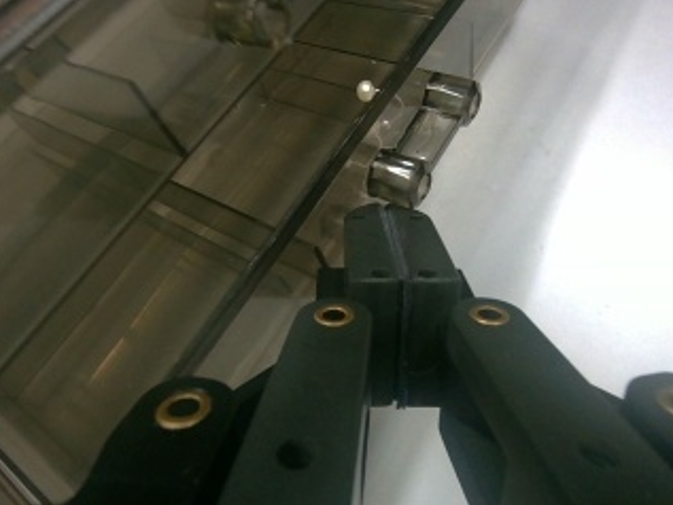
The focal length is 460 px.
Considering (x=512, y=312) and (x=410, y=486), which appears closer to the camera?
(x=512, y=312)

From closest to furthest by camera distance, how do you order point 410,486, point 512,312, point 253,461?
1. point 253,461
2. point 512,312
3. point 410,486

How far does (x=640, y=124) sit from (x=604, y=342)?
81 millimetres

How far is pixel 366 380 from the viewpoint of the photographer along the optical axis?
6.1cm

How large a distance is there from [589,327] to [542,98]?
0.09 metres

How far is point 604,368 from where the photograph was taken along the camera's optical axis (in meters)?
0.12

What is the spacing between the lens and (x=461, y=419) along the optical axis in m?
0.07

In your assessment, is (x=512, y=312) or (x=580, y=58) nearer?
(x=512, y=312)

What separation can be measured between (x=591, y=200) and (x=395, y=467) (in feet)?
0.33

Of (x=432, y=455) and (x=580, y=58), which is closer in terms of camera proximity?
(x=432, y=455)

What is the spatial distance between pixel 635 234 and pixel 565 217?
2.0 centimetres

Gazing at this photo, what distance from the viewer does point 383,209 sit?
4.07 inches

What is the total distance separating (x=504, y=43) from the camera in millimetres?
186

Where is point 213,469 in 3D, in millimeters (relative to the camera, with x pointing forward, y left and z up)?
(52, 14, -25)

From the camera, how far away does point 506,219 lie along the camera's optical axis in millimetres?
146

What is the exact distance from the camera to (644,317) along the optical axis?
122 millimetres

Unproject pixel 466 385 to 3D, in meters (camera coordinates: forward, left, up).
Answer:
(0.066, -0.019, -0.019)

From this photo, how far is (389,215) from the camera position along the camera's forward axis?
0.10 meters

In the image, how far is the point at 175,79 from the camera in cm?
8.1

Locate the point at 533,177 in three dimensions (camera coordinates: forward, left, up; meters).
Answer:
(0.152, -0.066, 0.025)

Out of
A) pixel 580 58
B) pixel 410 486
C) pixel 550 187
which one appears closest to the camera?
pixel 410 486

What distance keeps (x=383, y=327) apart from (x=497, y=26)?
0.17 metres

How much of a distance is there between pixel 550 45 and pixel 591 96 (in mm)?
32
